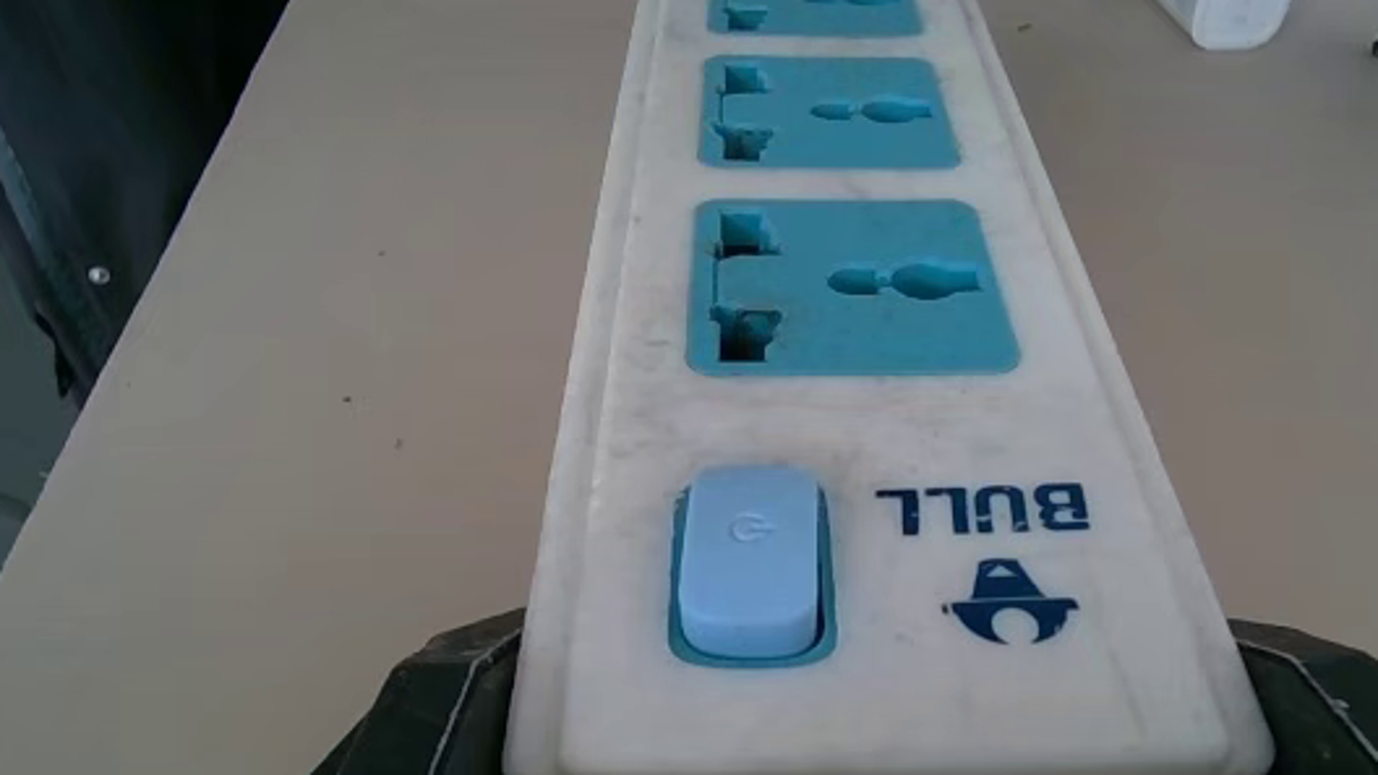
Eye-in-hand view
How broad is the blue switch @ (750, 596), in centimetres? Width-wise, the blue switch @ (750, 596) comes in at 1.0 cm.
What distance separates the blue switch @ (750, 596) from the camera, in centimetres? Seen from the camera, the blue switch @ (750, 596) lies at a depth of 7.4 cm.
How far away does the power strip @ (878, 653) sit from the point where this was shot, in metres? The power strip @ (878, 653) lies at roughly 0.075 m from the camera.
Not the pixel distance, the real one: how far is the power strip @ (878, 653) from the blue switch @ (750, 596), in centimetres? A string stretched from the power strip @ (878, 653) to the blue switch @ (750, 596) would measure 1.0 cm.
